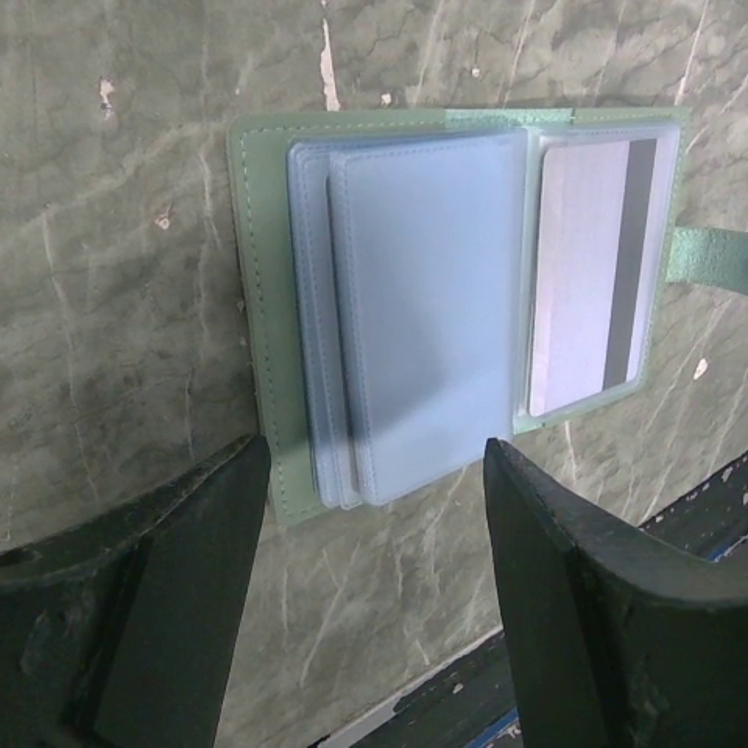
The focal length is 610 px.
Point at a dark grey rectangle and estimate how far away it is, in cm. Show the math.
Pixel: (641, 148)
Opposite edges: (613, 385), (644, 140)
Size in the image = sqrt((644 - 613)^2 + (385 - 140)^2) = 247 px
Physical size ≈ 8.3 cm
Distance = focal length * physical size / size in the image = 610 * 8.3 / 247 = 20.5 cm
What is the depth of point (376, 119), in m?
0.148
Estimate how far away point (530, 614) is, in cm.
9.9
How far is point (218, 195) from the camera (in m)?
0.133
